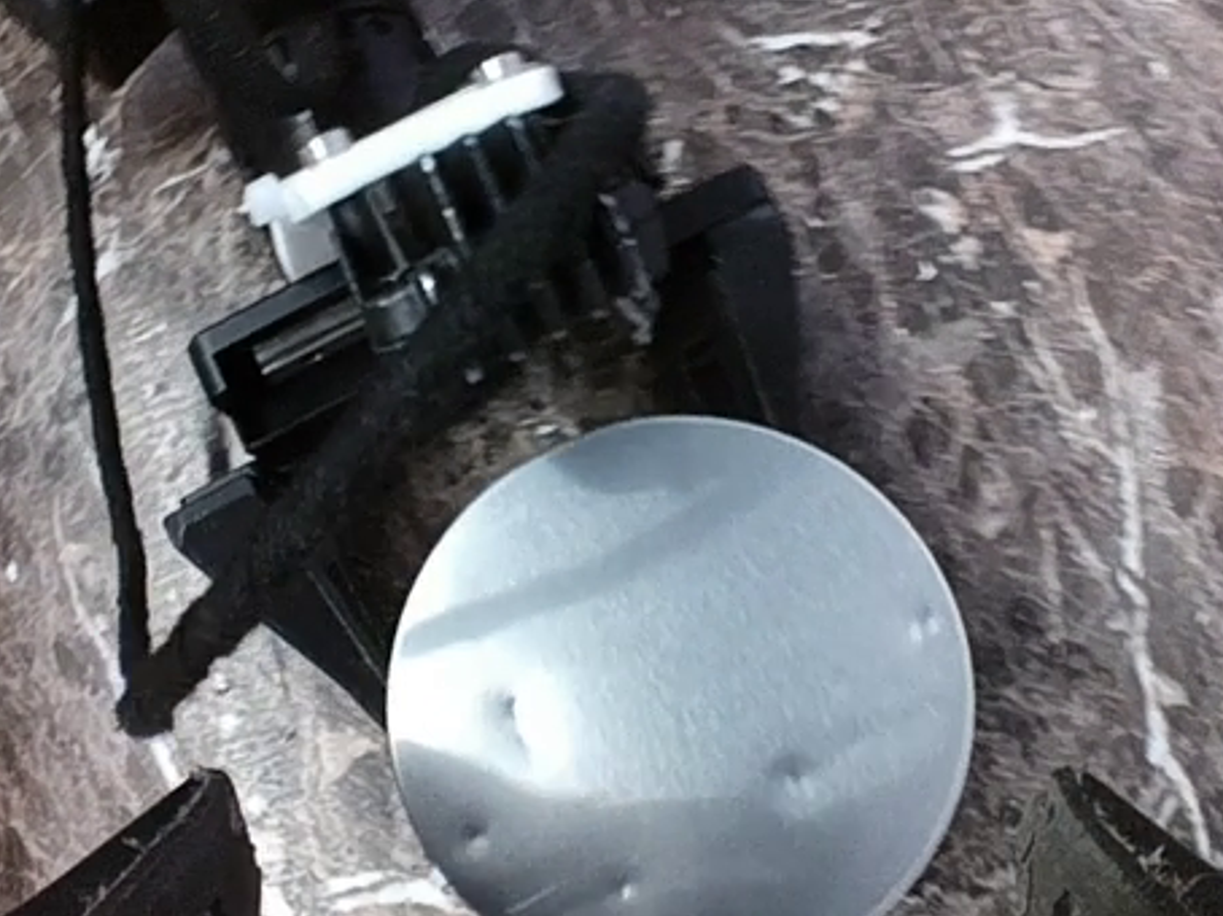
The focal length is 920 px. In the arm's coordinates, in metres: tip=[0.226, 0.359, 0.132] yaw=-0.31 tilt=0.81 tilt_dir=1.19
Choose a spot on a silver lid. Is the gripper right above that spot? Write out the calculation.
Silver lid: at (680, 664)
Where the gripper would land: (624, 808)
Gap right in the image ≈ 0.008 m
Gap up in the image ≈ 0.020 m
Image right, in the arm's axes = (cos(yaw), sin(yaw)) = (cos(-0.31), sin(-0.31)) = (0.952, -0.305)
Image up, in the arm's axes = (-sin(yaw), cos(yaw)) = (0.305, 0.952)
Move = gap right · image right + gap up · image up = 0.008 · (0.952, -0.305) + 0.020 · (0.305, 0.952) = (0.014, 0.017) m
Goal = tip + move = (0.226, 0.359) + (0.014, 0.017) = (0.240, 0.376) m
Length of the move = √(0.014² + 0.017²) = 0.022 m
Lined up (within 0.02 m)? 0.022 ≥ 0.02, so no
